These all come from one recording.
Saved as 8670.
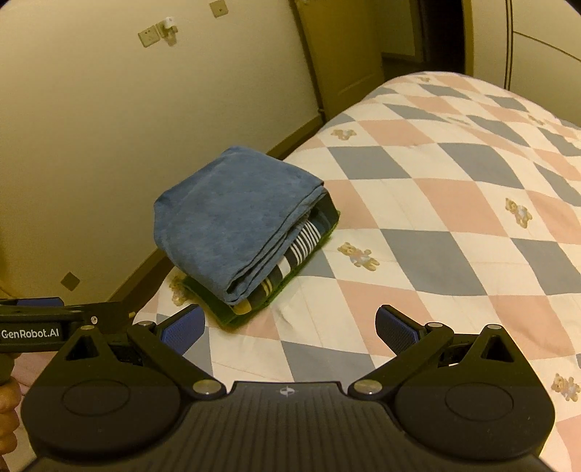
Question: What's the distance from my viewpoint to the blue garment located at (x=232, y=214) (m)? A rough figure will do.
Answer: 0.42 m

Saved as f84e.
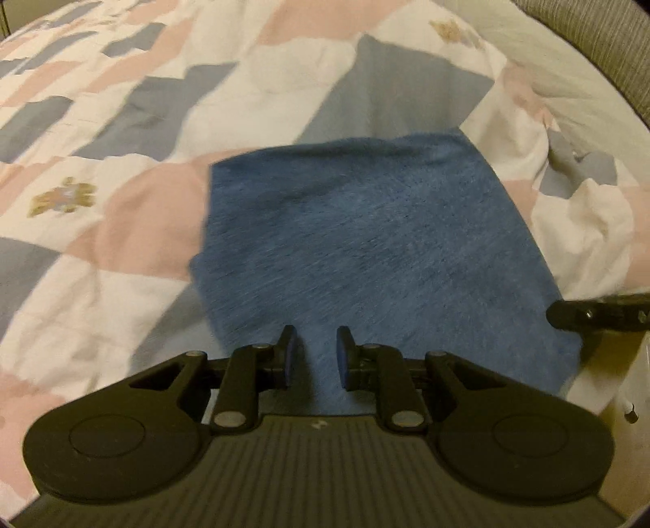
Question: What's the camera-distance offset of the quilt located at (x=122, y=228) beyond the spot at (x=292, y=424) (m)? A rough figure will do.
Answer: 0.14 m

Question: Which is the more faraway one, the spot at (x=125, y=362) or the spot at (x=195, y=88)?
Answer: the spot at (x=195, y=88)

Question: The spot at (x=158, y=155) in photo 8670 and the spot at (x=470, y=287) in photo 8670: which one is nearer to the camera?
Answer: the spot at (x=470, y=287) in photo 8670

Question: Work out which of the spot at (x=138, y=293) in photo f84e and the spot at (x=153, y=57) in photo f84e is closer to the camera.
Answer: the spot at (x=138, y=293) in photo f84e

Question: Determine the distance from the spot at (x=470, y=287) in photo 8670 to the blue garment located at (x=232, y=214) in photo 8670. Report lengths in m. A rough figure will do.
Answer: 0.42 m

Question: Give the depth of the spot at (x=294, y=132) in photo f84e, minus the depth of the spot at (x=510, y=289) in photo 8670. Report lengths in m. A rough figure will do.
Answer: -0.14 m

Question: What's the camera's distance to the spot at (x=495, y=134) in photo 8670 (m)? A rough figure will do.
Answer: 0.53 m

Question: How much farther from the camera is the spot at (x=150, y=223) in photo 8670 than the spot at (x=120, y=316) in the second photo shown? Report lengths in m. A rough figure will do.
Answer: 1.11 m

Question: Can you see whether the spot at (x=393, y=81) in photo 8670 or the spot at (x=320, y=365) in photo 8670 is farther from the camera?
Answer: the spot at (x=393, y=81) in photo 8670

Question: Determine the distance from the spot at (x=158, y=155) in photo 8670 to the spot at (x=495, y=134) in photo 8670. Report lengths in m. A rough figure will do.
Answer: 1.36 m

